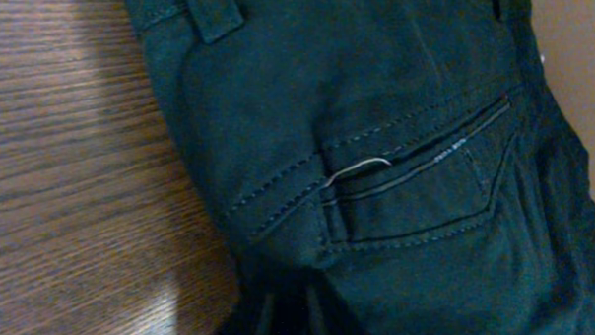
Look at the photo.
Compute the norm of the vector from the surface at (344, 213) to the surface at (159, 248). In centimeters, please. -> Looks like 6.6 cm.
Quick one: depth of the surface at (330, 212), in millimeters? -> It's 117 mm away.
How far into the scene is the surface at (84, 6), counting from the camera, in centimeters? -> About 10.7 cm.
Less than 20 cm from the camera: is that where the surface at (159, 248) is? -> yes
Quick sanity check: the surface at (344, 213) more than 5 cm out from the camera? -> yes
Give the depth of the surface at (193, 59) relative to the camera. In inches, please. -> Around 4.2 in.
